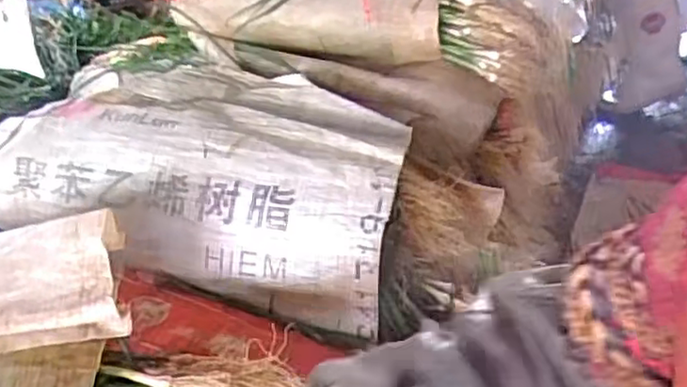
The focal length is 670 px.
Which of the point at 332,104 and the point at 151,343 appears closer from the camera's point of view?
the point at 151,343

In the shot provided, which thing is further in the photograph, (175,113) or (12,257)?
(175,113)

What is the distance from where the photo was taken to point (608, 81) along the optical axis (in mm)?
1924

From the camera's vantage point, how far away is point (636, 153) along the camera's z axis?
1735 mm

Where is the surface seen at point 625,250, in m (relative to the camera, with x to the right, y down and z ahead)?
(0.127, 0.026, 0.309)

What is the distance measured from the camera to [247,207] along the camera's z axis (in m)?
0.689

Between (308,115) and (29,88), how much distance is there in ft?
4.375

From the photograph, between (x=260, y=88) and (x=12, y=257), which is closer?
(x=12, y=257)

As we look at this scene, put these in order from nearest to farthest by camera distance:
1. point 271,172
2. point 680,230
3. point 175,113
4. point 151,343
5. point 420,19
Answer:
point 680,230
point 151,343
point 271,172
point 175,113
point 420,19

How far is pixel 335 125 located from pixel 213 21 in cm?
41.8

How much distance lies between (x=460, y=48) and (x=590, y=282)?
0.796m

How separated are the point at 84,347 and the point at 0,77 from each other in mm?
1568

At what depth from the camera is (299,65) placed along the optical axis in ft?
3.334

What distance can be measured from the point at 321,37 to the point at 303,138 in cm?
38.8

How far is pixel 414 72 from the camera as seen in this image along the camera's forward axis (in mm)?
1070

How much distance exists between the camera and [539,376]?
1.147 feet

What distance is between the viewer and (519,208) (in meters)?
0.988

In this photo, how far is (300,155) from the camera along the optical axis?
719 millimetres

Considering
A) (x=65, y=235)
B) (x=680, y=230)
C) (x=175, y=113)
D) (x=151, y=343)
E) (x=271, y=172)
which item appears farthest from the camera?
(x=175, y=113)

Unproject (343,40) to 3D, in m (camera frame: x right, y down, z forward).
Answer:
(-0.001, -0.246, 1.077)

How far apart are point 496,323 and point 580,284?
62 millimetres

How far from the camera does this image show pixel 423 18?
104.8 centimetres

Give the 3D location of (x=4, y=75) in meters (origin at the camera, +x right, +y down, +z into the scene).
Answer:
(-0.949, -0.329, 1.845)
